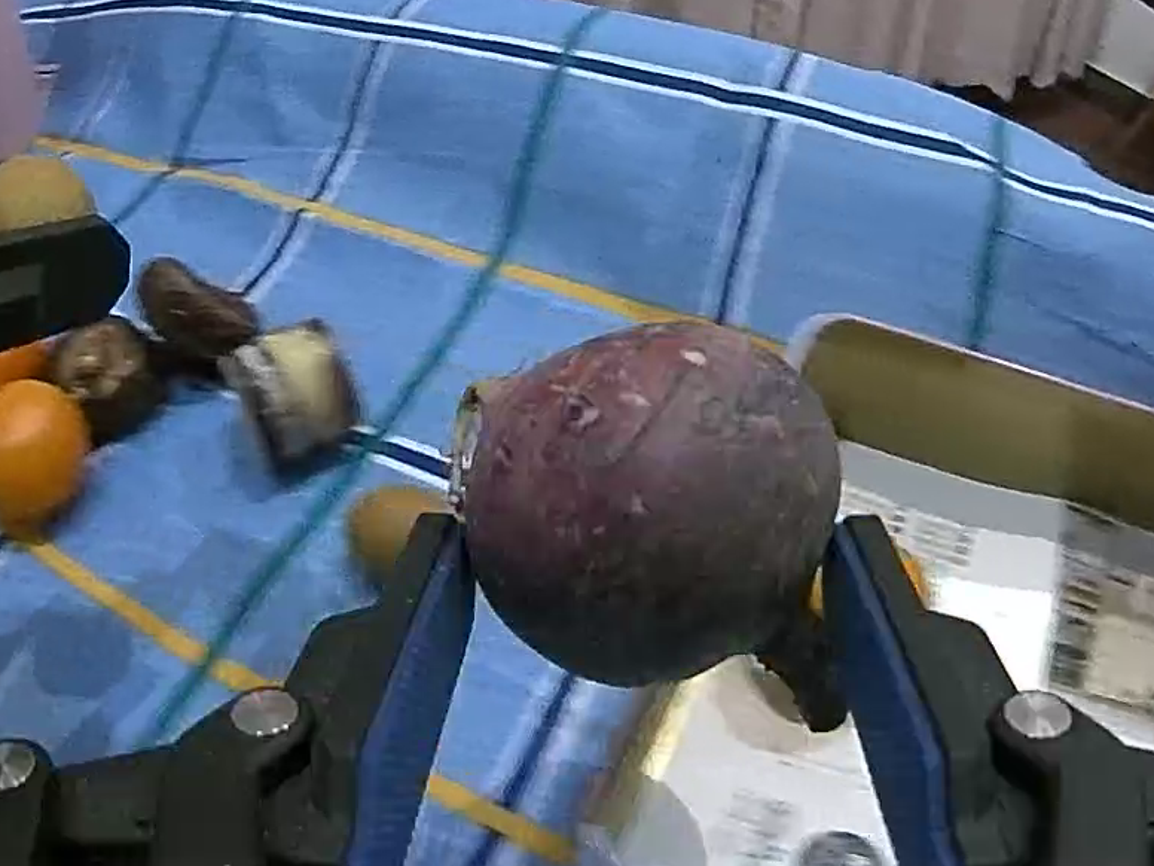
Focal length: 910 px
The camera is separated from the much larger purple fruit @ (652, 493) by 10 cm.
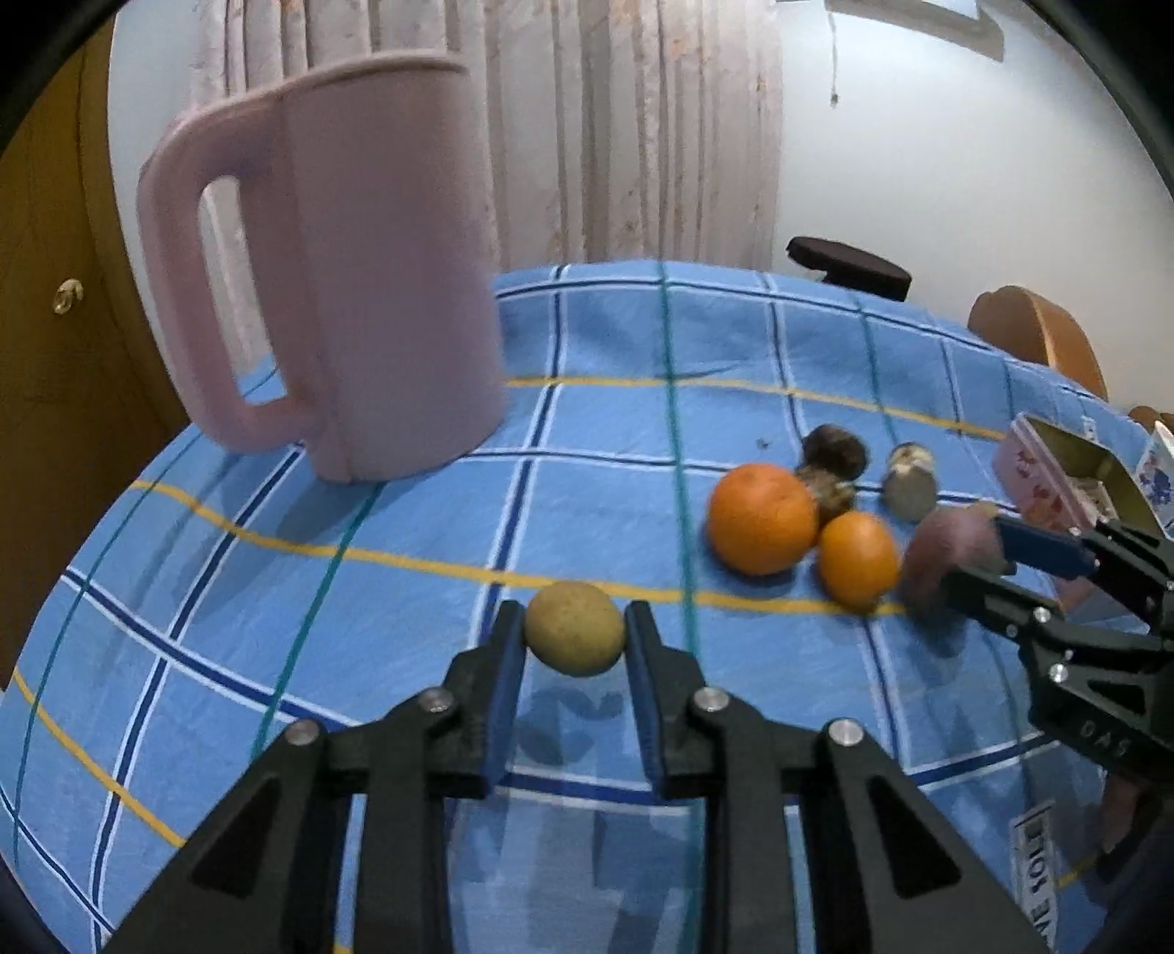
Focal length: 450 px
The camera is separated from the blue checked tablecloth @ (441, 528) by 20 cm.
